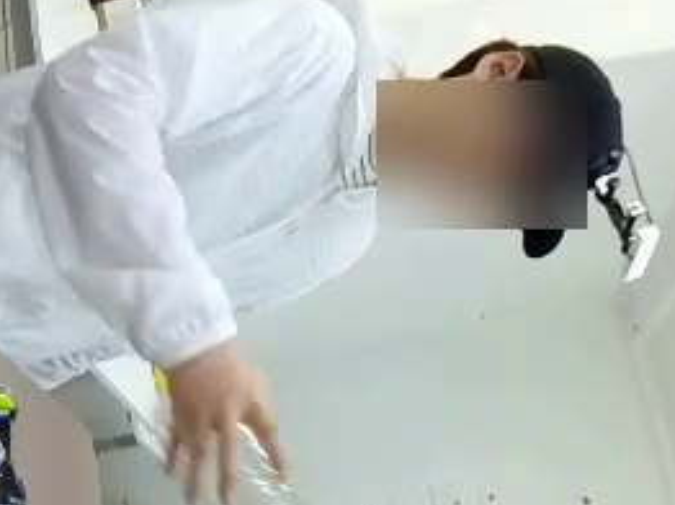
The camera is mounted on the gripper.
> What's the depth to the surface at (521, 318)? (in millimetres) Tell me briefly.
The camera is separated from the surface at (521, 318) by 4312mm.
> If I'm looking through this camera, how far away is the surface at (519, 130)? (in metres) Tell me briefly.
The estimated depth of the surface at (519, 130) from the camera is 0.993m.
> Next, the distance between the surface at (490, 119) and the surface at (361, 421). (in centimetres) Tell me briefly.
The surface at (490, 119) and the surface at (361, 421) sit about 333.6cm from each other.
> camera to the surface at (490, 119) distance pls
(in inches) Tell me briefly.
The camera is separated from the surface at (490, 119) by 39.1in.
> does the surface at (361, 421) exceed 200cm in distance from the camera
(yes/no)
yes
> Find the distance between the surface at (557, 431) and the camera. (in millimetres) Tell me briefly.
Relative to the camera, the surface at (557, 431) sits at a depth of 4018mm.
